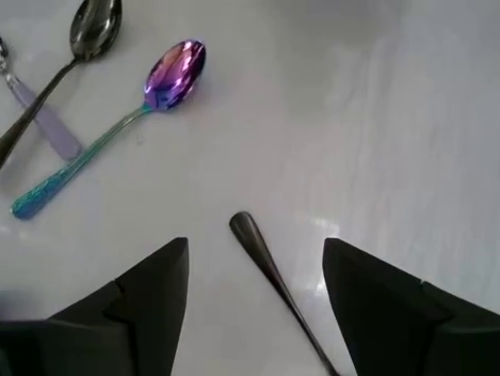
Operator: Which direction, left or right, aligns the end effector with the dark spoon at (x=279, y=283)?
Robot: right
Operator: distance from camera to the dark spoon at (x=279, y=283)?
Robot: 254 millimetres
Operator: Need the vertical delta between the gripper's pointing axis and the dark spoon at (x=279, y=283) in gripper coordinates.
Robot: down 95 millimetres
